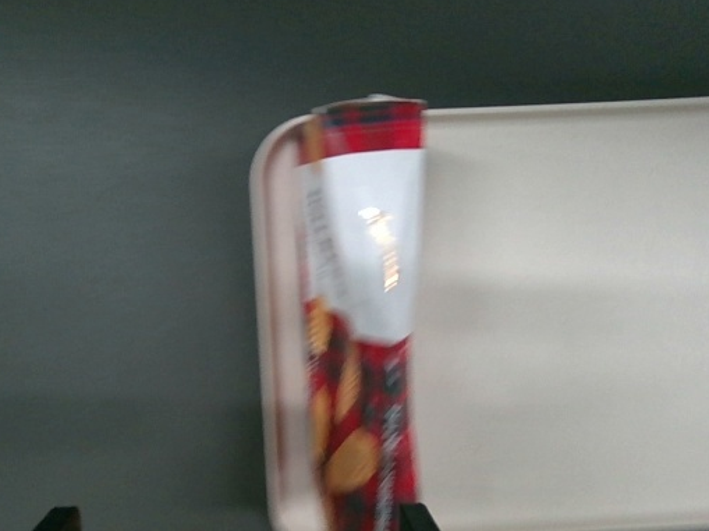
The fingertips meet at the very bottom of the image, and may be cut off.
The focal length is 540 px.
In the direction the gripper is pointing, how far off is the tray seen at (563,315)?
16.4 cm.
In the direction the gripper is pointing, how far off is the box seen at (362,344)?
8.1 cm.
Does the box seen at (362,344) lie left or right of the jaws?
Going by the photo, right.
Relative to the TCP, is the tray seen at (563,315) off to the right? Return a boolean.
true
